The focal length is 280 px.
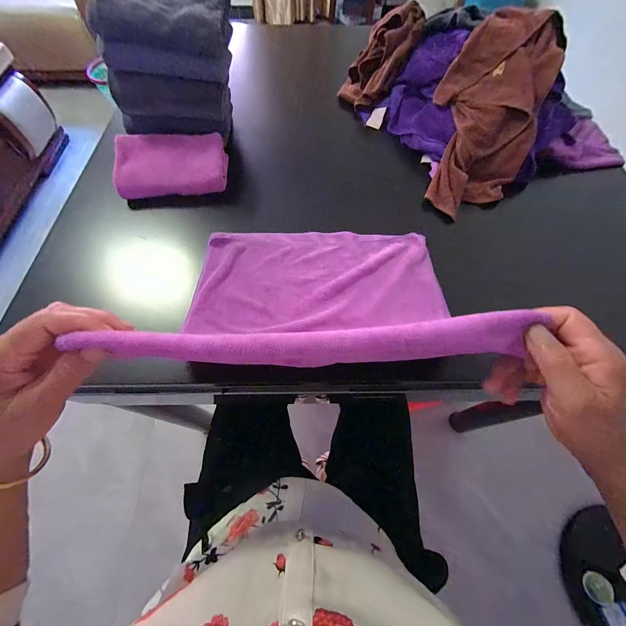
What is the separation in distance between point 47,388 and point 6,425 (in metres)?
0.032

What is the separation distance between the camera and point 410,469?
498 mm

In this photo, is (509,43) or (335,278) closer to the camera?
(335,278)

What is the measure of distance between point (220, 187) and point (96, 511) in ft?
3.514

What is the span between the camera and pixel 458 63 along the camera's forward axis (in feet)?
1.596

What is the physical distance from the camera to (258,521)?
0.364m

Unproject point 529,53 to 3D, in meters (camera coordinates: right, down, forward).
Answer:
(0.351, -0.421, 0.454)

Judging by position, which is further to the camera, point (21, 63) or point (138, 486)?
point (21, 63)

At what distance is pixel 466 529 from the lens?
87.4 cm

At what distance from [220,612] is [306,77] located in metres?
2.698

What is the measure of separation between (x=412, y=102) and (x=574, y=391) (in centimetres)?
59.1

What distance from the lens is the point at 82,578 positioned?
2.580ft

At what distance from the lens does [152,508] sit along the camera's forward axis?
92.2 centimetres

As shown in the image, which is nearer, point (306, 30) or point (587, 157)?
point (587, 157)

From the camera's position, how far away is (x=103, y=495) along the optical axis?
35.91 inches

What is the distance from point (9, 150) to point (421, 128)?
1886 mm

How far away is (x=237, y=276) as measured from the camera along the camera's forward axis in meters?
0.394

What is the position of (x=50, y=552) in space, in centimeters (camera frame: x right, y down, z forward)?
(-75.4, 68.8, 80.5)

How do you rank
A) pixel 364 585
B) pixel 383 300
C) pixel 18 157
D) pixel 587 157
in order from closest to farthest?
pixel 364 585 → pixel 383 300 → pixel 587 157 → pixel 18 157

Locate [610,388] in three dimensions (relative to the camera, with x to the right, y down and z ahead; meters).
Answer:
(0.200, 0.051, 0.188)

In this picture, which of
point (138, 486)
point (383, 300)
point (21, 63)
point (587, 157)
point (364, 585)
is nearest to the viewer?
point (364, 585)

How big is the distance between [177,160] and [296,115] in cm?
221.4

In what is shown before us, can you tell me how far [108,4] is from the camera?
14.99 inches
